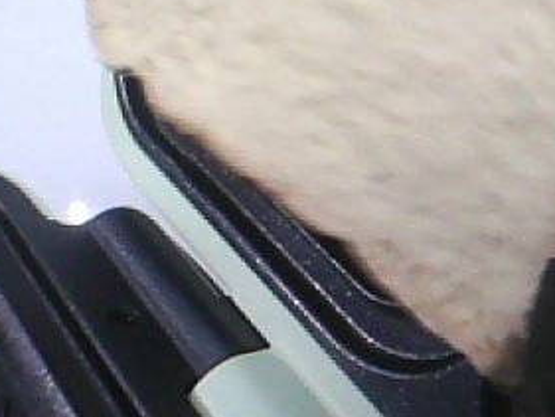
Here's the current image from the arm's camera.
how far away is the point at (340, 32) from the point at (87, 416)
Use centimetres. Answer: They're about 8.1 centimetres apart.
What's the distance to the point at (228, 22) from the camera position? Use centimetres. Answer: Looks like 18.1 centimetres.
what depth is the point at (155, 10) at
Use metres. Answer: I'd estimate 0.197 metres.
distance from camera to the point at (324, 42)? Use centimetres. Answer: Its depth is about 16.2 centimetres.
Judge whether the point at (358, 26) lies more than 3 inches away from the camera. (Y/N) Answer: Y
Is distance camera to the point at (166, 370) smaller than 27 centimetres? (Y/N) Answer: Y
